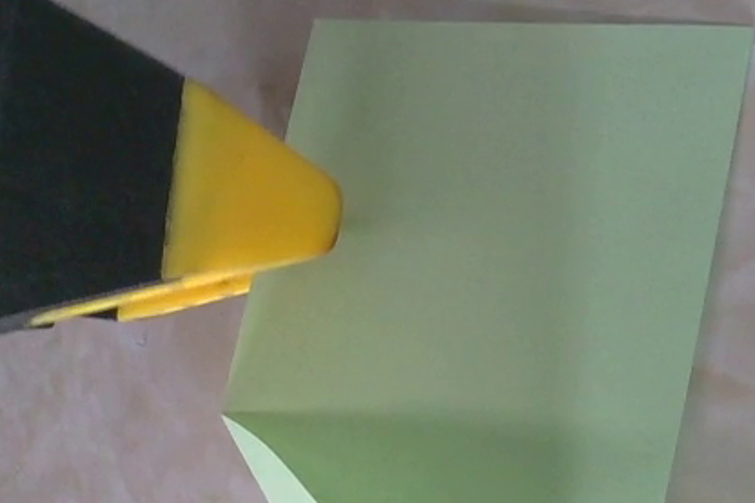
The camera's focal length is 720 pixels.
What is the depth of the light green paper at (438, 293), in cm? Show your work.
Physical size: about 9.4 cm
Endpoints: (294, 268), (696, 339)
Size in the image = sqrt((696 - 294)^2 + (339 - 268)^2) = 408 px
Distance = focal length * physical size / size in the image = 720 * 9.4 / 408 = 16.6 cm
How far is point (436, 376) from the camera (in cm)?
16.1
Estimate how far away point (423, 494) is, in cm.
15.7
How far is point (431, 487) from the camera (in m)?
0.16
